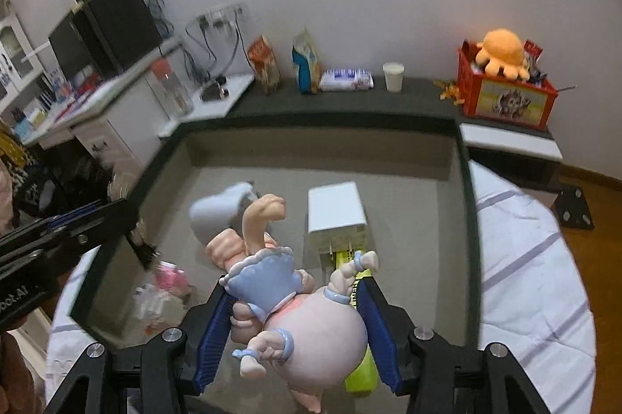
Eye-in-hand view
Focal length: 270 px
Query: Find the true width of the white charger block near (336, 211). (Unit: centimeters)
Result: 3.8
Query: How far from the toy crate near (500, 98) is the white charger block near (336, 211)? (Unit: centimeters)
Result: 80.9
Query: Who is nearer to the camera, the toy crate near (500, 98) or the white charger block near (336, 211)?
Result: white charger block
